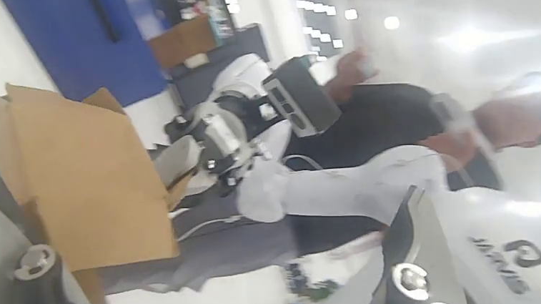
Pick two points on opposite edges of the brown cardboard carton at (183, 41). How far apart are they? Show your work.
Physical size: about 8.3 cm
Edge pixels: (176, 25), (190, 56)
Size in the image = sqrt((190 - 176)^2 + (56 - 25)^2) = 34 px
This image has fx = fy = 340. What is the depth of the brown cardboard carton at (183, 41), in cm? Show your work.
Depth = focal length * physical size / size in the image = 340 * 8.3 / 34 = 83.0 cm
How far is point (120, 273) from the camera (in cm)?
98.2
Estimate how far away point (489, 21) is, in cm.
420.6
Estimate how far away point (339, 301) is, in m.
0.482
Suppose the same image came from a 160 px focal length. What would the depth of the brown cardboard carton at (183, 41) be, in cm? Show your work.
Depth = focal length * physical size / size in the image = 160 * 8.3 / 34 = 39.1 cm
